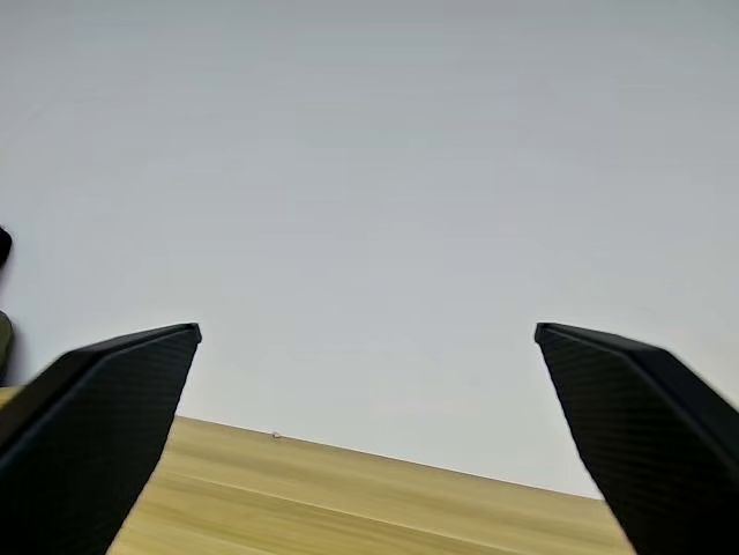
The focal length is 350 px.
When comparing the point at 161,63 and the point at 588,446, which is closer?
the point at 588,446

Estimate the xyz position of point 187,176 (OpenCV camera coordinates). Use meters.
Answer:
(-0.419, -0.281, 0.811)

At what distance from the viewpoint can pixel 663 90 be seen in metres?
0.633

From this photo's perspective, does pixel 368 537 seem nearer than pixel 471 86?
Yes

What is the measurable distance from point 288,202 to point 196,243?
23.6 cm

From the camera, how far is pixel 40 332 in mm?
869

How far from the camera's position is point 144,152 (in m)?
0.833

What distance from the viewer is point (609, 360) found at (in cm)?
6.8

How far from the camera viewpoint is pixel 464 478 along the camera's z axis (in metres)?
0.691

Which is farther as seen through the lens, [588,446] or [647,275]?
[647,275]

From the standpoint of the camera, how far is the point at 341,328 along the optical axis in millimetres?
733

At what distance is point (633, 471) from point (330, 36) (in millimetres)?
928

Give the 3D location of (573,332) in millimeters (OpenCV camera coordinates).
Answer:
(48, 8, 83)

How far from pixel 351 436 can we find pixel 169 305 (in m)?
0.511

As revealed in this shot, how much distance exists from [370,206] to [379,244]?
8.3 cm

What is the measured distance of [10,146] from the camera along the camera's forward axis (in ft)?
2.973

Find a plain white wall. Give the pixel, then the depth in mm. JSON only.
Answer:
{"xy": [370, 174], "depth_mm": 730}

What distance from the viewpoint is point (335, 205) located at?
29.22 inches
